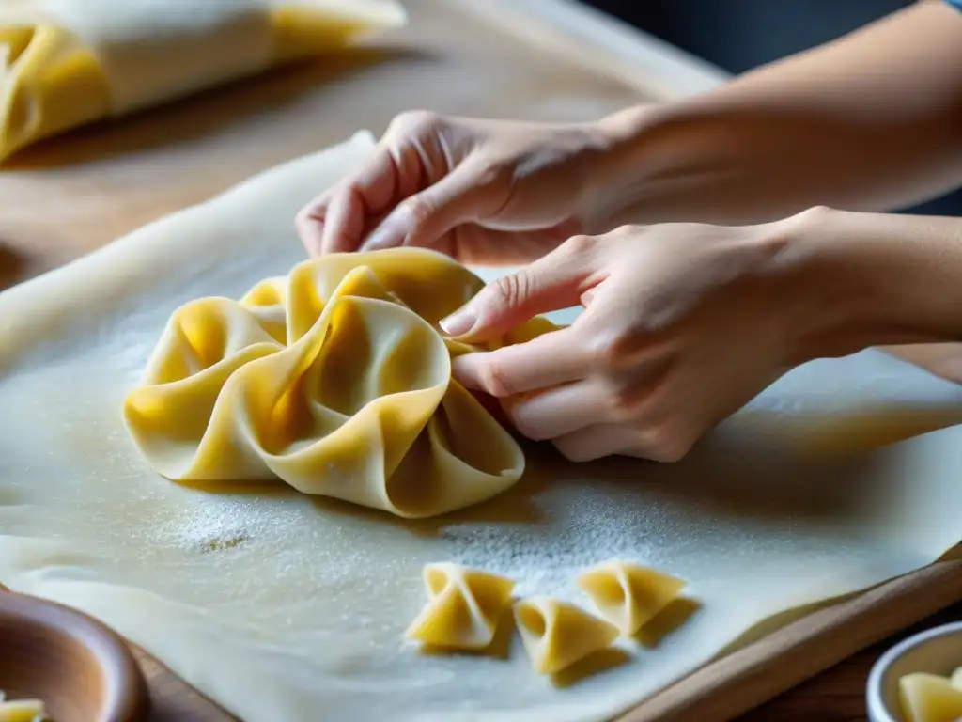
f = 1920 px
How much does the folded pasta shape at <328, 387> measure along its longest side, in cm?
Maybe 18.2 cm.
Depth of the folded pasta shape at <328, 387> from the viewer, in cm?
82.1 cm from the camera.
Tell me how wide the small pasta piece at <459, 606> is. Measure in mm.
roughly 36 mm
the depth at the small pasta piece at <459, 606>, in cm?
72.5 cm.
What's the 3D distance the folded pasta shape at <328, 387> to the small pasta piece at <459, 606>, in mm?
Roughly 138 mm.
